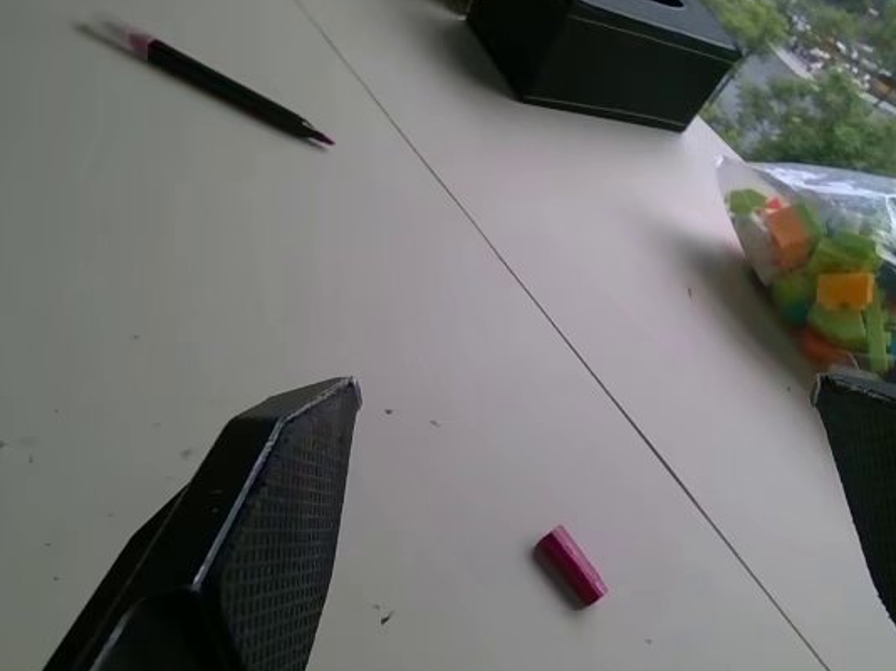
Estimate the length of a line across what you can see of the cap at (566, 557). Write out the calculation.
Real size ≈ 3.2 cm
Endpoints: (546, 533), (600, 598)
Apparent size = √((600 − 546)² + (598 − 533)²) = 85 px
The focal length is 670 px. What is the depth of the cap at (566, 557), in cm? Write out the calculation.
Depth = focal length × real size / apparent size = 670 × 3.2 / 85 = 25.2 cm
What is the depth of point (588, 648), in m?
0.248
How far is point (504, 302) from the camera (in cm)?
36.3
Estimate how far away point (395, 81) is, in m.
0.464
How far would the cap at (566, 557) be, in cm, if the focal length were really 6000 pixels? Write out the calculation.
Depth = focal length × real size / apparent size = 6000 × 3.2 / 85 = 225.9 cm
